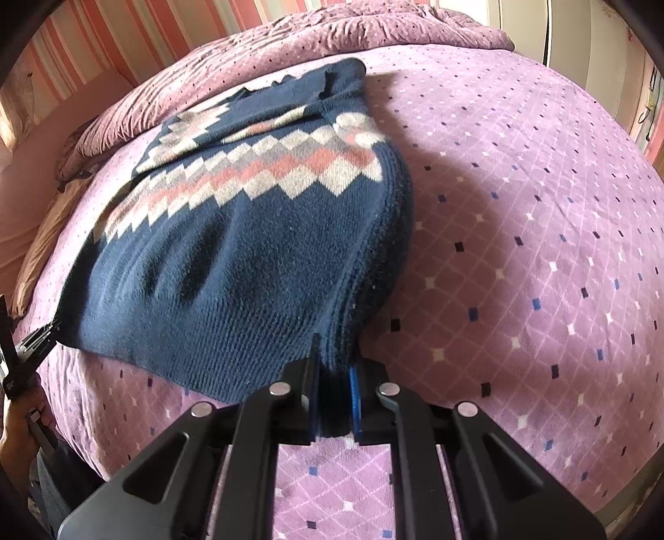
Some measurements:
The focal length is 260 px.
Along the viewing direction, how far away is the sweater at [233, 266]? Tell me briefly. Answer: The depth is 191 millimeters.
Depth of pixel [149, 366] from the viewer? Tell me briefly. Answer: Pixel [149, 366] sits about 171 millimeters away.
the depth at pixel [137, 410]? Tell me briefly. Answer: Around 163 millimeters.
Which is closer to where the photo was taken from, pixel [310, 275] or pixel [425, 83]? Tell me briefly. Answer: Pixel [310, 275] is nearer the lens.
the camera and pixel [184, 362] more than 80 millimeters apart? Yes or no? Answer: yes
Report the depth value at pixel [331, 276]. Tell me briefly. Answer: Roughly 174 millimeters from the viewpoint.
